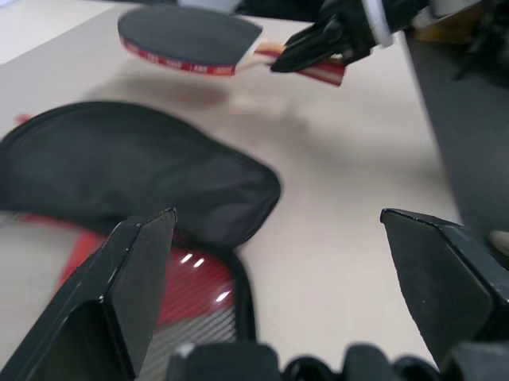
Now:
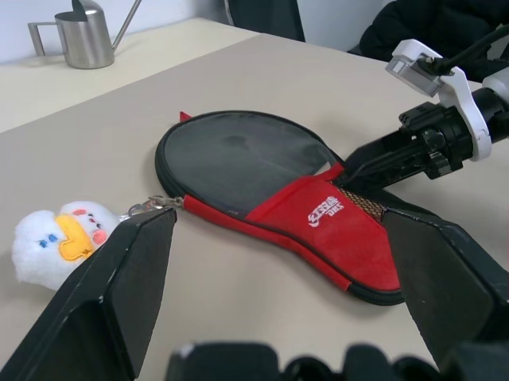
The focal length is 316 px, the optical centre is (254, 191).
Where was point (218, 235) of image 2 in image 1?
[73, 243]
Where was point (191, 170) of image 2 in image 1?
[37, 181]
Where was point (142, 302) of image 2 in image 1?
on the gripper
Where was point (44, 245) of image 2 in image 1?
out of view
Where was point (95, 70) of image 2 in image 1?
out of view
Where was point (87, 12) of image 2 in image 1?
out of view
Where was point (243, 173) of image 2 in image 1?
[97, 171]
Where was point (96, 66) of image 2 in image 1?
out of view
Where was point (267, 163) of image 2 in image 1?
[123, 154]
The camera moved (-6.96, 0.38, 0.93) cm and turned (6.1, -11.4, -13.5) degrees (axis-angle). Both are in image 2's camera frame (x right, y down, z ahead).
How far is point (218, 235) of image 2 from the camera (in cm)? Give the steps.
In image 1: (73, 243)
Lens distortion: small
Without the rotation = (73, 243) rotated by (-6.1, 11.4, 13.5) degrees = (136, 238)
Shift in x = 136 - 218 = -82 px
Pixels from centre = 136 - 254 = -118 px
Depth = (focal length * move right - pixels from centre * move ahead) / shift = (316 * (-6.96) - (-118) * 0.93) / (-82) = (-2199.36 - (-109.74)) / (-82) = -2089.62 / (-82) = 25.5 cm
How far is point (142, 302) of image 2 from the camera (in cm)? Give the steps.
In image 1: it moves with the camera, so can't triangulate
Estimated depth ~ 7.3 cm
